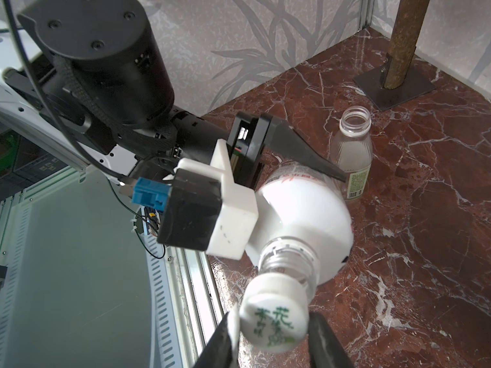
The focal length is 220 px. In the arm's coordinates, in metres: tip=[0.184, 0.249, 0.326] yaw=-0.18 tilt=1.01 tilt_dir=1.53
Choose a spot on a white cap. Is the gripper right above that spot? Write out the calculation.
White cap: at (273, 308)
Going straight down, the gripper lands at: (273, 320)
Gap right in the image ≈ 0.005 m
Gap up in the image ≈ 0.003 m
Image right, in the arm's axes = (cos(yaw), sin(yaw)) = (cos(-0.18), sin(-0.18)) = (0.984, -0.179)
Image up, in the arm's axes = (-sin(yaw), cos(yaw)) = (0.179, 0.984)
Move = gap right × image right + gap up × image up = 0.005 × (0.984, -0.179) + 0.003 × (0.179, 0.984) = (0.005, 0.002) m
Goal = tip + move = (0.184, 0.249) + (0.005, 0.002) = (0.189, 0.251) m
Length of the move = √(0.005² + 0.002²) = 0.005 m
Lined up (within 0.02 m)? 0.005 < 0.02, so yes
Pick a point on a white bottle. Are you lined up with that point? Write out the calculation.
White bottle: at (351, 143)
Going straight down, the gripper lands at: (273, 320)
Gap right in the image ≈ 0.080 m
Gap up in the image ≈ 0.213 m
Image right, in the arm's axes = (cos(yaw), sin(yaw)) = (cos(-0.18), sin(-0.18)) = (0.984, -0.179)
Image up, in the arm's axes = (-sin(yaw), cos(yaw)) = (0.179, 0.984)
Move = gap right × image right + gap up × image up = 0.080 × (0.984, -0.179) + 0.213 × (0.179, 0.984) = (0.117, 0.195) m
Goal = tip + move = (0.184, 0.249) + (0.117, 0.195) = (0.301, 0.444) m
Length of the move = √(0.117² + 0.195²) = 0.227 m
Lined up (within 0.02 m)? 0.227 ≥ 0.02, so no
